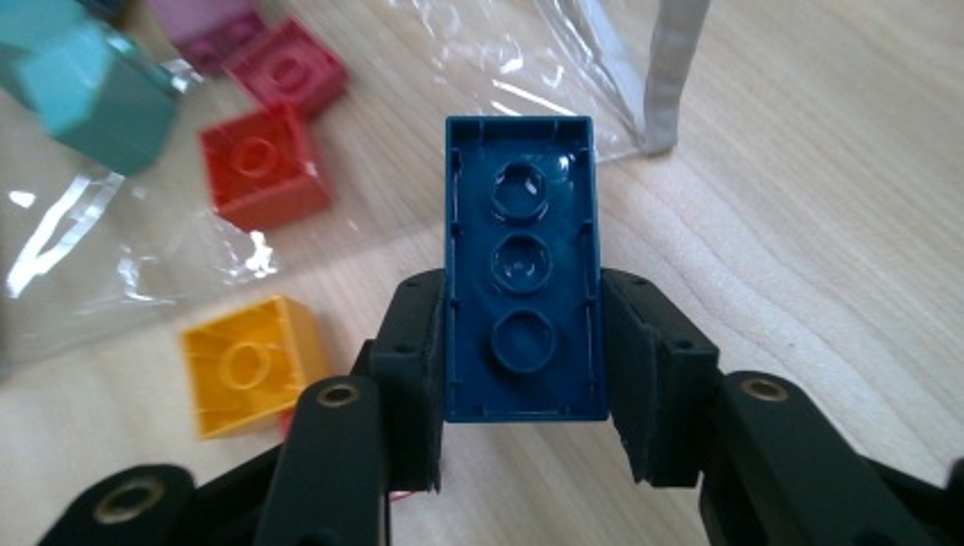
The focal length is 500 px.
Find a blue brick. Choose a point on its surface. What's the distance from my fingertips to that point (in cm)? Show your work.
Where the fingertips would meet: pixel (520, 301), depth ~ 11.2 cm
Blue brick: pixel (524, 319), depth ~ 10.1 cm
Ahead = object depth - fingertip depth = 10.1 - 11.2 = -1.1 cm
Right of the fingertips ~ 0.0 cm
Down from the fingertips ~ 0.3 cm
Distance = sqrt(ahead**2 + right**2 + down**2) = sqrt((-1.1)**2 + 0.0**2 + 0.3**2) = 1.1 cm
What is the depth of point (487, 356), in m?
0.100
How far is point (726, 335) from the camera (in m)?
0.146
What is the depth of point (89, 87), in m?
0.155
